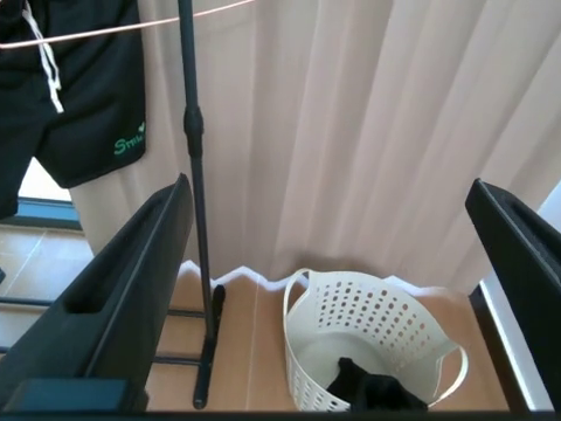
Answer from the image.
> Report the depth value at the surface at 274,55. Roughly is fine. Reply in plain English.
From the lens, the surface at 274,55 is about 84 cm away.
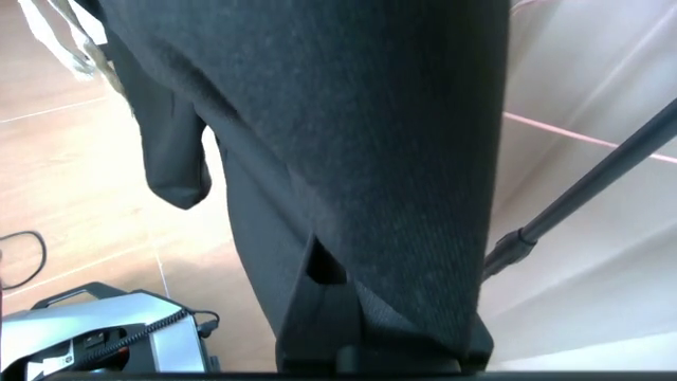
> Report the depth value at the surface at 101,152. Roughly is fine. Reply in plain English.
From the lens, the surface at 101,152 is about 140 cm away.
